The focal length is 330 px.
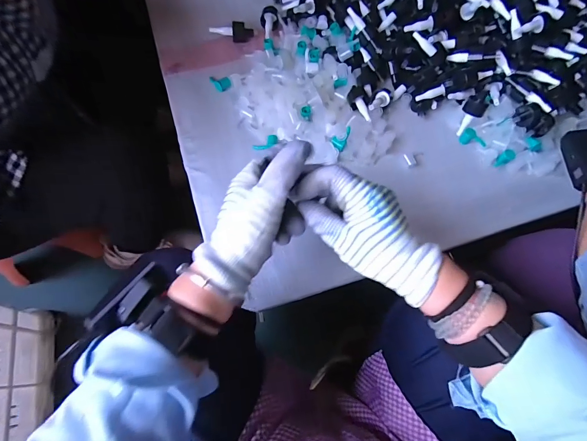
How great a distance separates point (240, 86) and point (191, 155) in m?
0.13

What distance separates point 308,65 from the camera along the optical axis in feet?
1.66

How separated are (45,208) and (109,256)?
0.865 feet

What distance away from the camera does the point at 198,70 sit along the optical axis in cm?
52.0

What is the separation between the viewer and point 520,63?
0.49m

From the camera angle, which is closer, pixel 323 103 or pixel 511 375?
pixel 511 375

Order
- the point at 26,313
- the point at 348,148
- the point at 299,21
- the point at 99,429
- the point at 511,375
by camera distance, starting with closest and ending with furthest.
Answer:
the point at 99,429 → the point at 511,375 → the point at 348,148 → the point at 299,21 → the point at 26,313

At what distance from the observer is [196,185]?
0.45 meters

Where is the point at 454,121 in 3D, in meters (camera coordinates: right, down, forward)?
(0.252, -0.154, 0.512)

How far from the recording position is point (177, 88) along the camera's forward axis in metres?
0.51

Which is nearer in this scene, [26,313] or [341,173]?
[341,173]

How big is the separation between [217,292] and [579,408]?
0.891 ft

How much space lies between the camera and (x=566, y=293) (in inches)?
14.56

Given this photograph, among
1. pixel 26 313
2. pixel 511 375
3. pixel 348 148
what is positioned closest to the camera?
pixel 511 375

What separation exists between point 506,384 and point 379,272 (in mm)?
124

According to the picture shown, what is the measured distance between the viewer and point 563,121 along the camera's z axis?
50.8cm

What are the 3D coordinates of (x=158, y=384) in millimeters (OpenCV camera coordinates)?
(-98, 118, 237)

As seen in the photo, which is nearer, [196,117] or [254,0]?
[196,117]

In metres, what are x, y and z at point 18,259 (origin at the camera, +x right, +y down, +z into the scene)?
(-0.586, 0.084, 0.697)

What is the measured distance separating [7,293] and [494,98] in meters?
1.12

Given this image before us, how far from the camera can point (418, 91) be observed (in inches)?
19.90

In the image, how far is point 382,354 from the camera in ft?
1.52

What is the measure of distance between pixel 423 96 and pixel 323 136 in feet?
0.54
